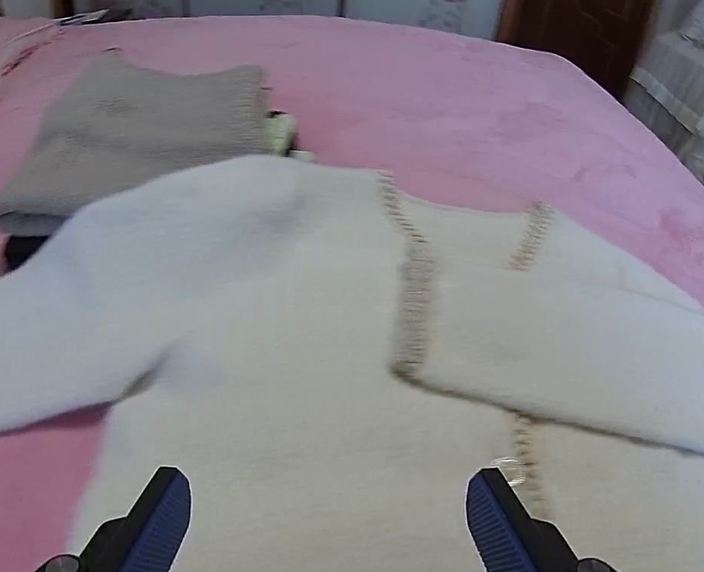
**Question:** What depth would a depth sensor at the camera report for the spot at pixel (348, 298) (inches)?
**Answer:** 14.7 inches

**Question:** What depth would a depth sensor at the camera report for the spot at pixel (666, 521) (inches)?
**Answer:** 10.0 inches

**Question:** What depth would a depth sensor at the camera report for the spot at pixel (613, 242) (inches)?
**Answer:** 20.5 inches

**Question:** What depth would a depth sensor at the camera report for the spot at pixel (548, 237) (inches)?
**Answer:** 18.4 inches

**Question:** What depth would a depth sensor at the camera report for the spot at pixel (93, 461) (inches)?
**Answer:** 9.9 inches

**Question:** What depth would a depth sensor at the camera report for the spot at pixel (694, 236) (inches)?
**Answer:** 22.7 inches

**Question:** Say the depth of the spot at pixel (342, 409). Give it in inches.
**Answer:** 11.7 inches

